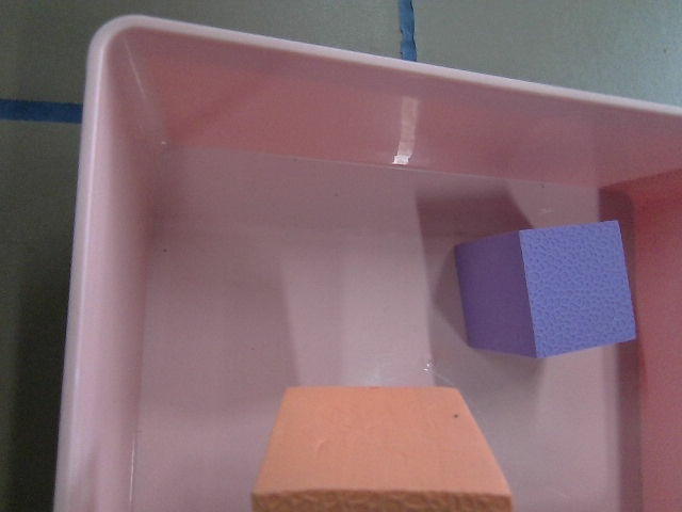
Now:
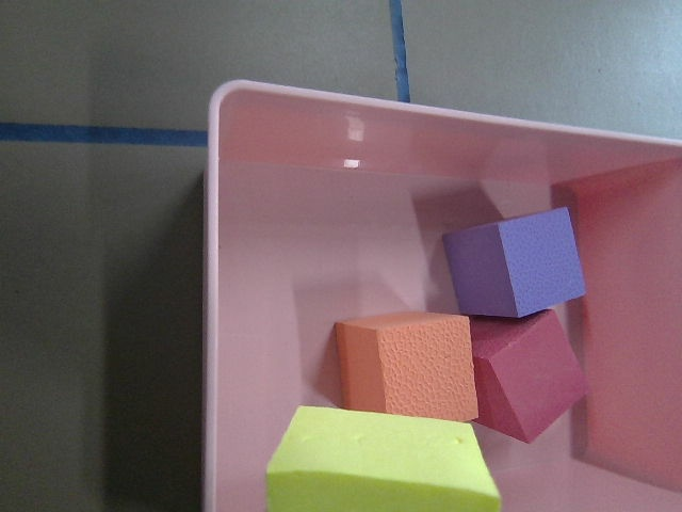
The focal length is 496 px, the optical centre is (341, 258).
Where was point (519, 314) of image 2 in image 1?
[539, 354]
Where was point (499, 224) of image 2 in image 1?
[521, 232]
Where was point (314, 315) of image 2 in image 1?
[282, 338]
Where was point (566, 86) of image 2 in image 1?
[621, 69]
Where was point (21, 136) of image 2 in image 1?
out of view
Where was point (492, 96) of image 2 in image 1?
[525, 78]
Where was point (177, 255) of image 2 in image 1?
hidden
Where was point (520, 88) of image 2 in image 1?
[561, 69]
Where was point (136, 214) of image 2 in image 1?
[65, 207]
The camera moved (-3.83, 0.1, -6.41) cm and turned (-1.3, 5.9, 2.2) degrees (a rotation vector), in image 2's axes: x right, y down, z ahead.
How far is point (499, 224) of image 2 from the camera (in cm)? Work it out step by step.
Match in image 1: (521, 232)
Lens distortion: small
With the camera's turn undone = (521, 232) rotated by (1.3, -5.9, -2.2) degrees = (464, 216)
Parallax in x = 464 - 499 = -35 px
Pixels from centre = 464 - 341 = 123 px
Depth = (focal length * move right - pixels from centre * move ahead) / parallax = (496 * (-3.83) - 123 * (-6.41)) / (-35) = (-1899.68 - (-788.43)) / (-35) = -1111.25 / (-35) = 31.8 cm
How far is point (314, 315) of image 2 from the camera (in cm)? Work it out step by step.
Match in image 1: (282, 338)
Lens distortion: small
With the camera's turn undone = (282, 338) rotated by (1.3, -5.9, -2.2) degrees = (233, 331)
Parallax in x = 233 - 314 = -81 px
Pixels from centre = 233 - 341 = -108 px
Depth = (focal length * move right - pixels from centre * move ahead) / parallax = (496 * (-3.83) - (-108) * (-6.41)) / (-81) = (-1899.68 - 692.28) / (-81) = -2591.96 / (-81) = 32.0 cm
